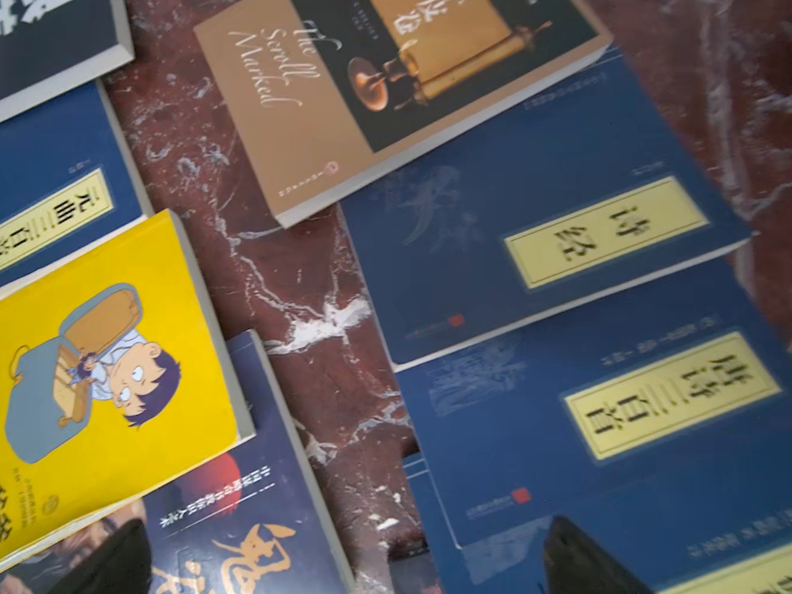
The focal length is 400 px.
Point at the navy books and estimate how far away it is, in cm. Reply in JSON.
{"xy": [546, 232], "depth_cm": 21.4}
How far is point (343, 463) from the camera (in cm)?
23.3
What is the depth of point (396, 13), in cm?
24.2
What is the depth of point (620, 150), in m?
0.220
